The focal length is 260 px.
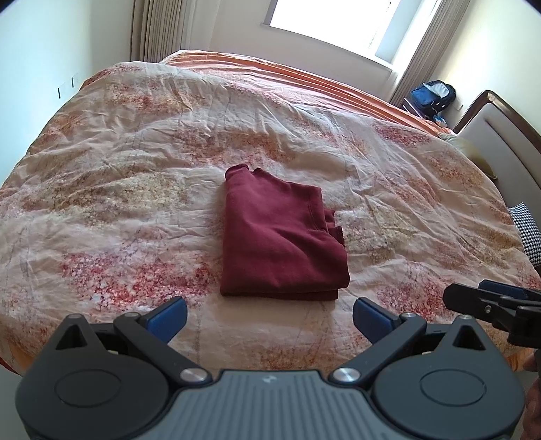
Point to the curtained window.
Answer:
[338,17]

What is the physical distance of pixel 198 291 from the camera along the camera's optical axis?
1.077ft

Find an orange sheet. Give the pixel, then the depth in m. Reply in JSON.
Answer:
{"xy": [303, 76], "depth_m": 1.344}

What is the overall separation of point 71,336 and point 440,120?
2.552 m

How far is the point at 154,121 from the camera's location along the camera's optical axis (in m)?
0.547

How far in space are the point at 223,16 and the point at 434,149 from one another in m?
2.211

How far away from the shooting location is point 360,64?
91.56 inches

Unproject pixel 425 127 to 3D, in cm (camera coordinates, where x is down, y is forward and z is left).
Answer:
(-62.9, 147.4, -101.8)

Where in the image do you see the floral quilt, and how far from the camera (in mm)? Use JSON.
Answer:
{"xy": [127, 203], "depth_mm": 394}

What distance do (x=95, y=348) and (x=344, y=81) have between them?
2.962 meters

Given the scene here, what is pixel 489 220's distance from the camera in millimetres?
702

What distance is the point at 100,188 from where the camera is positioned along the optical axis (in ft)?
1.286

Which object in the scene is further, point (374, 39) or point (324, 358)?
point (374, 39)

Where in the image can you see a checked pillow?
(530,234)

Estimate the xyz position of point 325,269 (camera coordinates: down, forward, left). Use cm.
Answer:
(6.9, 36.4, -7.8)

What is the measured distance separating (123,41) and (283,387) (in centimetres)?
268.2

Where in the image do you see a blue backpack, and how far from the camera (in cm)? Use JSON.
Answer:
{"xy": [433, 96], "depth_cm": 190.4}

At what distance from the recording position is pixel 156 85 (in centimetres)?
60.6

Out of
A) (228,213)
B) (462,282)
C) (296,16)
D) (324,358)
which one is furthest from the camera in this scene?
(296,16)

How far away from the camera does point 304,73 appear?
1380 mm

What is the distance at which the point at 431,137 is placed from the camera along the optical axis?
0.860 meters

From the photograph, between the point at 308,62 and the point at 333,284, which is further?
the point at 308,62

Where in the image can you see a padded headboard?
[506, 143]
